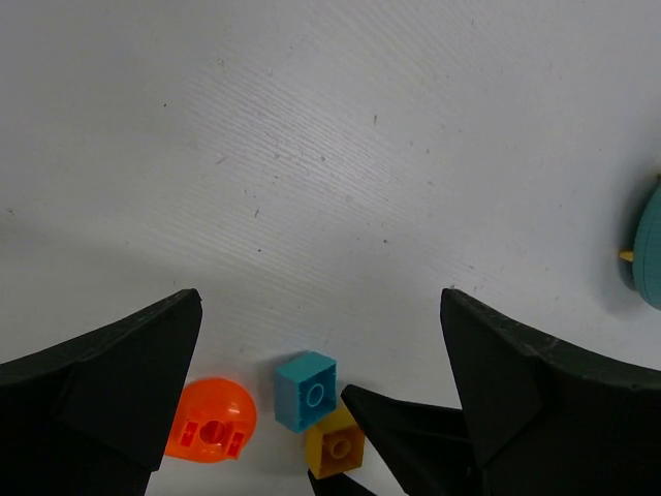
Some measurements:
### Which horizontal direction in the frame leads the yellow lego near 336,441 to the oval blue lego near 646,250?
right

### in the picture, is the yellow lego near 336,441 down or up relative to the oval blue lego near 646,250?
down

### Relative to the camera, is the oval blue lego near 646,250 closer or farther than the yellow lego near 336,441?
farther

